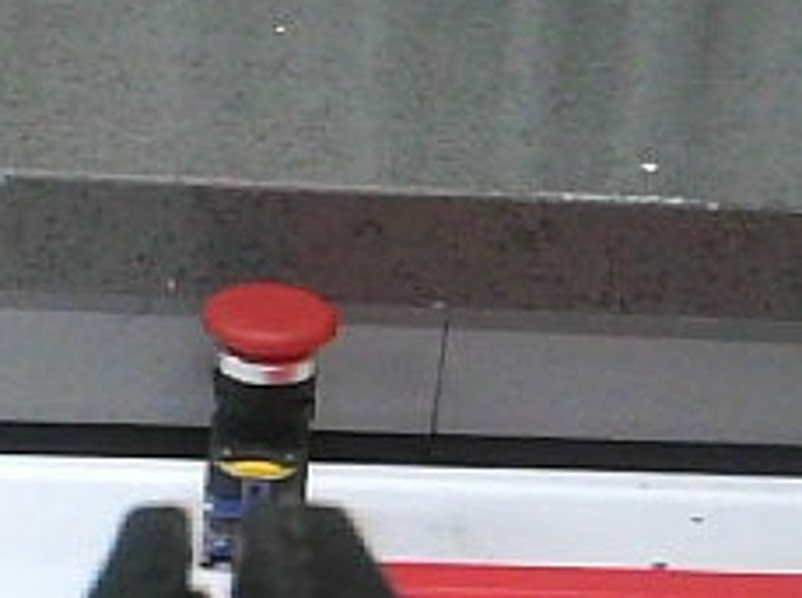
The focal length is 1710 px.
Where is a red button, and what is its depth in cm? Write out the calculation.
Pixel: (260, 323)
Edges: (204, 321), (337, 321)
Size in pixels = 337 - 204 = 133 px
True size ≈ 3.7 cm
Depth = focal length * true size / size in pixels = 1710 * 3.7 / 133 = 47.6 cm
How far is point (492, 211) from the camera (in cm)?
52.5
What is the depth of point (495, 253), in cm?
53.1
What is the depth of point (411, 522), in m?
0.527
